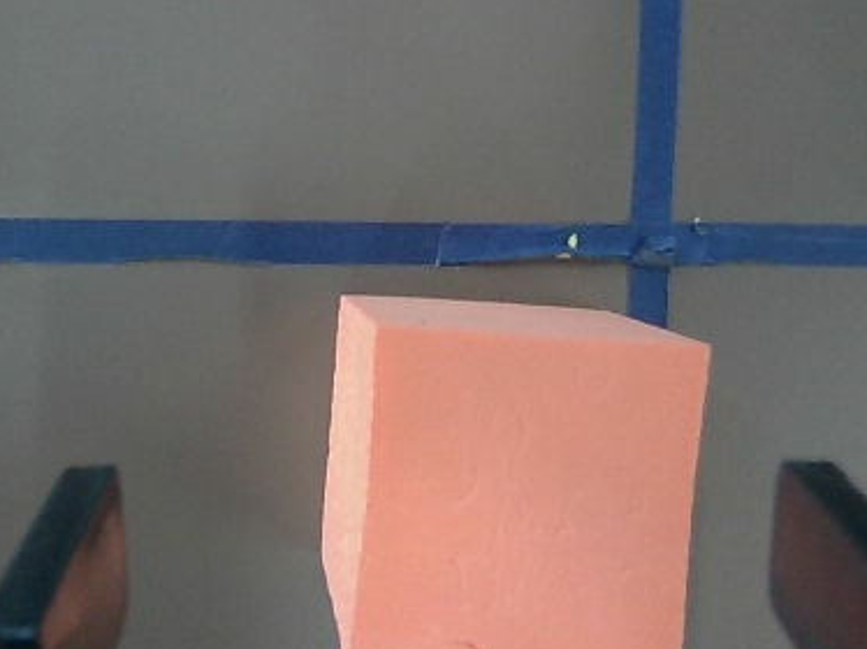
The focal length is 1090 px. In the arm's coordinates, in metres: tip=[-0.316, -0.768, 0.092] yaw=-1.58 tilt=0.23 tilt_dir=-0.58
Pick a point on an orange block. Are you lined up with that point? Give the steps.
Orange block: at (515, 450)
Where the gripper would land: (414, 452)
Error right in the image ≈ 0.018 m
Error up in the image ≈ 0.000 m
Image right, in the arm's axes = (cos(yaw), sin(yaw)) = (cos(-1.58), sin(-1.58)) = (-0.009, -1.000)
Image up, in the arm's axes = (-sin(yaw), cos(yaw)) = (1.000, -0.009)
Move = error right × image right + error up × image up = 0.018 × (-0.009, -1.000) + 0.000 × (1.000, -0.009) = (0.000, -0.018) m
New position = tip + move = (-0.316, -0.768) + (0.000, -0.018) = (-0.316, -0.786) m
Distance to move = √(0.000² + (-0.018)²) = 0.018 m
Lined up (within 0.02 m)? 0.018 < 0.02, so yes
